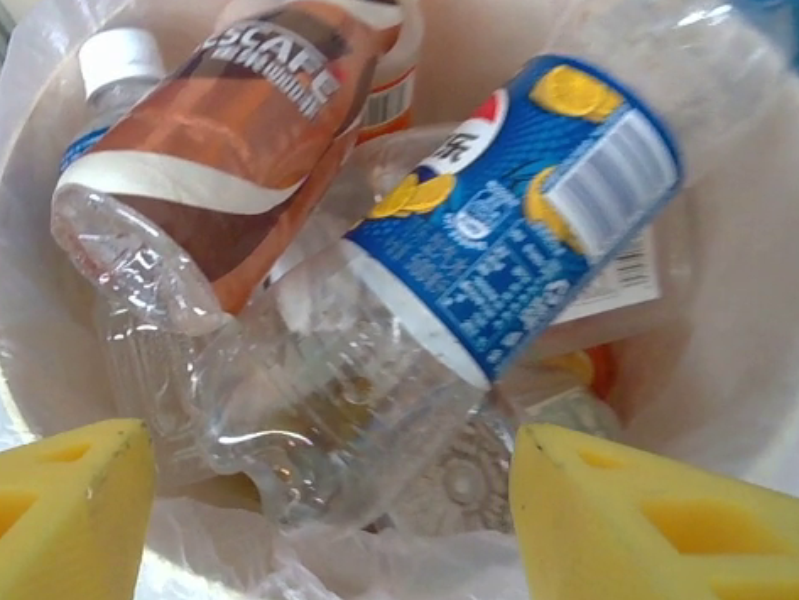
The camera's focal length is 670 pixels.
If you scatter-plot the objects' pixel coordinates on matplotlib's default y-up axes without inverting them, which of the plastic bottle @ 463,264 or the white cap @ 114,54 is plotted higher?
A: the plastic bottle
B: the white cap
Answer:
A: the plastic bottle
To keep the plastic bottle @ 463,264 from colliding with the white cap @ 114,54, which sideways direction in the image should it not be moved, left or right?
A: left
B: right
Answer:
A: left
If depth is the z coordinate along the optical axis, pointing away from the lens, is the depth of the white cap @ 114,54 higher than that of the plastic bottle @ 463,264?
A: no
B: yes
Answer:
B: yes
In the image, which direction should the white cap @ 114,54 be nudged to increase its distance from the plastic bottle @ 463,264, left or right?
A: right
B: left
Answer:
B: left
If something moved straight from the lens to each object at the same pace, which trip, to the white cap @ 114,54 or the blue label @ 500,227, would be slower?
A: the blue label
B: the white cap
Answer:
B: the white cap
